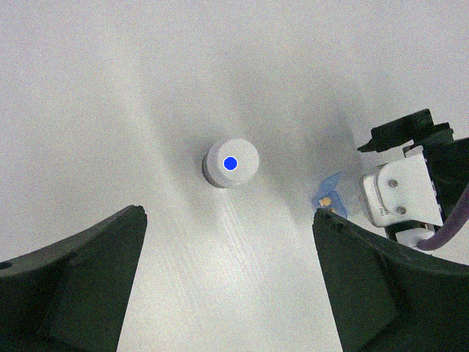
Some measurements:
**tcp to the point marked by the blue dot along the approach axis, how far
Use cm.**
About 9.1 cm

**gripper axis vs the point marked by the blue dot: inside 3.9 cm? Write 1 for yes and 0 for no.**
0

